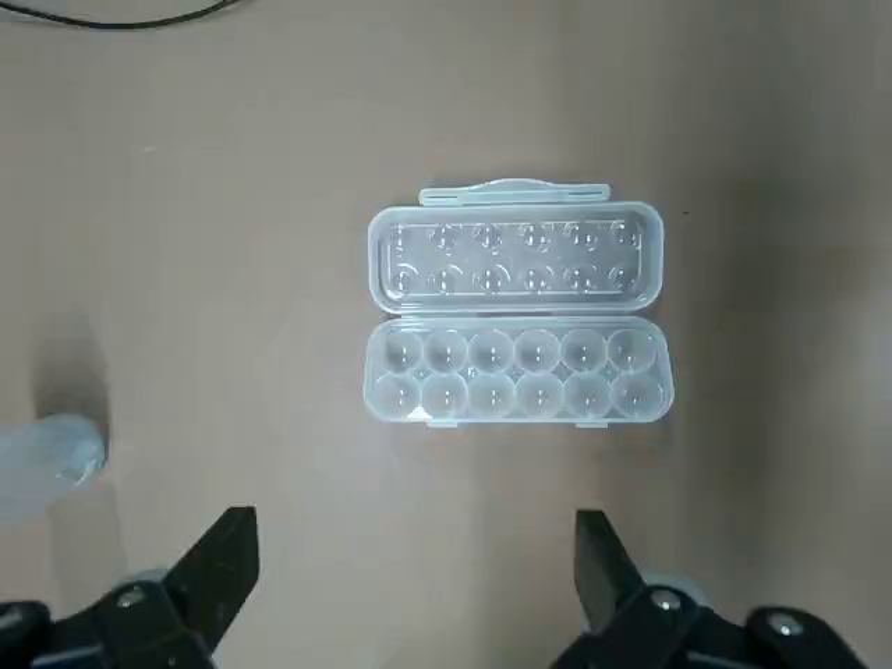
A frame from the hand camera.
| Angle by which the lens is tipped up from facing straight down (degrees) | 8 degrees |
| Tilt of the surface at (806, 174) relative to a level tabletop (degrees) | 0 degrees |
